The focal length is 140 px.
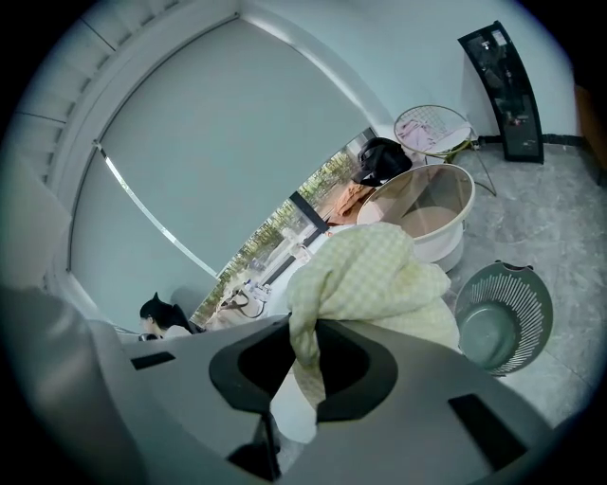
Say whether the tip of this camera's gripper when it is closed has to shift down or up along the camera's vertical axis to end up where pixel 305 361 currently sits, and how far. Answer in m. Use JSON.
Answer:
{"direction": "down", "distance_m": 0.036}

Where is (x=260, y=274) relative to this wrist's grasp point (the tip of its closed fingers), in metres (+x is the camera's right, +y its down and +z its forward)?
(-0.447, 0.248, 1.279)

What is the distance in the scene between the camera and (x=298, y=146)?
881 millimetres

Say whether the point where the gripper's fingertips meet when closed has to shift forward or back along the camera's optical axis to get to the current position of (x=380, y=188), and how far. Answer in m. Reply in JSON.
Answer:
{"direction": "forward", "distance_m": 0.747}

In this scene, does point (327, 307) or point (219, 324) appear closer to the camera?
point (327, 307)

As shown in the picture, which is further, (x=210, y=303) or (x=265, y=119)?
(x=210, y=303)

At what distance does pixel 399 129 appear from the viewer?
29.03 inches

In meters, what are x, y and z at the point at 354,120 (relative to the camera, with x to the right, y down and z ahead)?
(0.389, -0.991, 0.905)

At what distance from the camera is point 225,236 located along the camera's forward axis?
3.069ft

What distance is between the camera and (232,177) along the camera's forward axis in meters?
0.842

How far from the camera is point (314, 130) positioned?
2.855ft

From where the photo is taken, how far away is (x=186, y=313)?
0.996 meters

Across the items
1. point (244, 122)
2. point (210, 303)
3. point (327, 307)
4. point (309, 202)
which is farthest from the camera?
point (210, 303)

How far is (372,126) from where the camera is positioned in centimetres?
95.8

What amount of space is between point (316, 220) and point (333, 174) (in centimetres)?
53.1

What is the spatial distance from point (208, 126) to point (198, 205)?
55.2cm

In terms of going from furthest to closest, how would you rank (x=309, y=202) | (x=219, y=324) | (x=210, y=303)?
1. (x=210, y=303)
2. (x=309, y=202)
3. (x=219, y=324)

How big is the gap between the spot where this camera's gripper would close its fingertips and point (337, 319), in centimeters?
3.2

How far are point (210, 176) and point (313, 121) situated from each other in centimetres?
82.0

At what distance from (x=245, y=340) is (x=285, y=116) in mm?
1200

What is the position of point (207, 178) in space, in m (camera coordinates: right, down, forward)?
(-0.657, -0.440, 0.799)

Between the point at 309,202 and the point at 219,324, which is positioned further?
the point at 309,202

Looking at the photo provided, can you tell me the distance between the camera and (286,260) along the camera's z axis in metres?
1.204

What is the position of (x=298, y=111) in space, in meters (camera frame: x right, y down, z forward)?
(-0.052, -0.949, 0.803)

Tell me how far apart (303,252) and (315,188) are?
631 millimetres

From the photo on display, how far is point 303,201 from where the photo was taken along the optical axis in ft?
3.407

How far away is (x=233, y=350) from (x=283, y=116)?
1198mm
